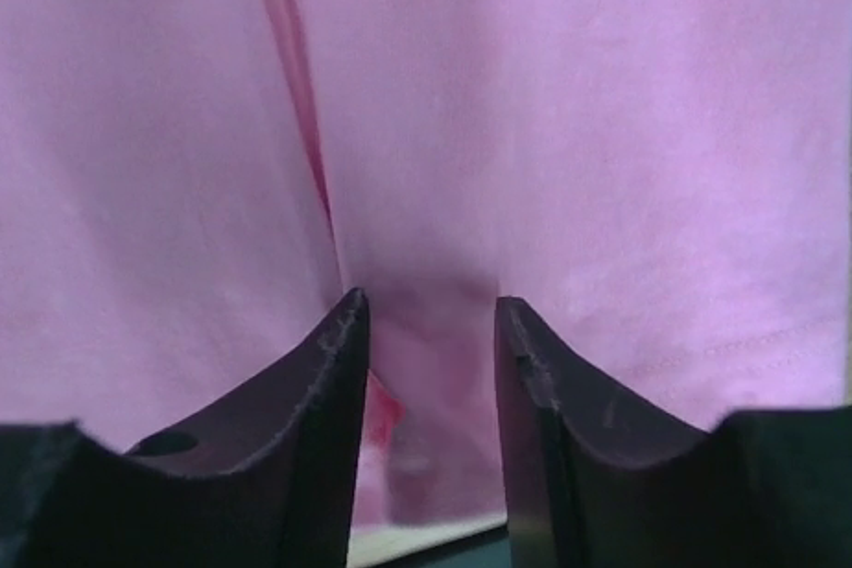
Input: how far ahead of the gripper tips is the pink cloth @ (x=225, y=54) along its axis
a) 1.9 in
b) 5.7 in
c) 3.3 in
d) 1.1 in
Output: d
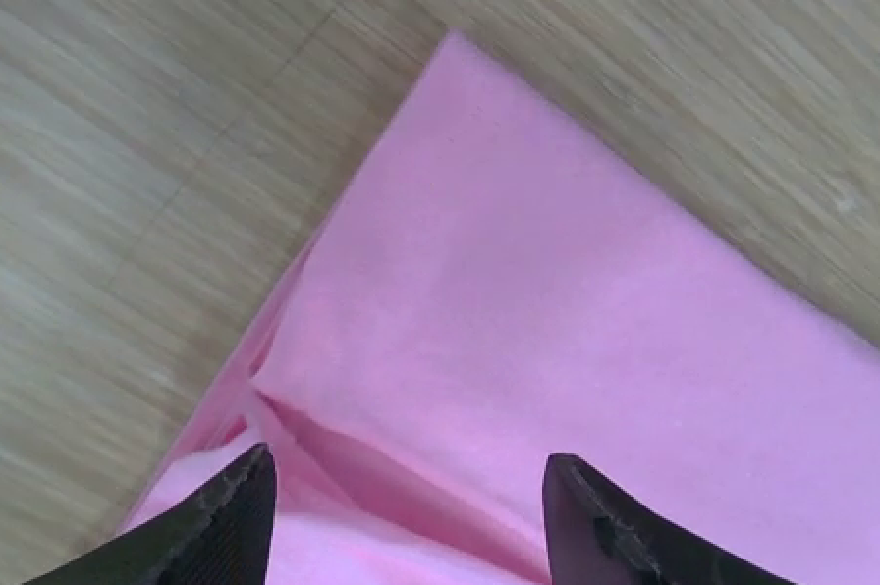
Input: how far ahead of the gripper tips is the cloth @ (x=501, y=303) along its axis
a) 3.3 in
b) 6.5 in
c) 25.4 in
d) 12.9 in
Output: a
